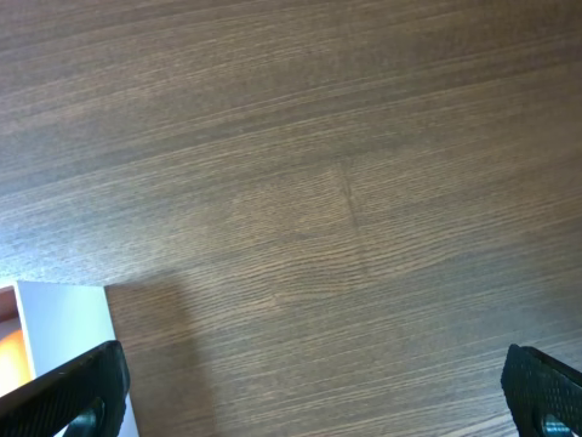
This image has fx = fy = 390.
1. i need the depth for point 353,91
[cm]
About 34 cm
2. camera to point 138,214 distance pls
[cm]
About 33 cm
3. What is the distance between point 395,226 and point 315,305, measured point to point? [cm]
About 9 cm
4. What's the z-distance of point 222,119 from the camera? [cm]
About 34 cm
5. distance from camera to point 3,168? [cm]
About 35 cm
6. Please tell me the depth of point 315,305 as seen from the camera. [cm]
About 30 cm
